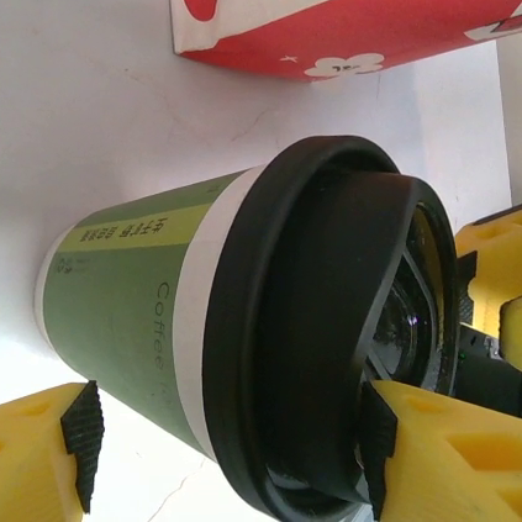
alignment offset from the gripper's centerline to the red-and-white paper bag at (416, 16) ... 3 in right, then 3 in up
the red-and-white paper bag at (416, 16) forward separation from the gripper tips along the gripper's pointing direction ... 5 in
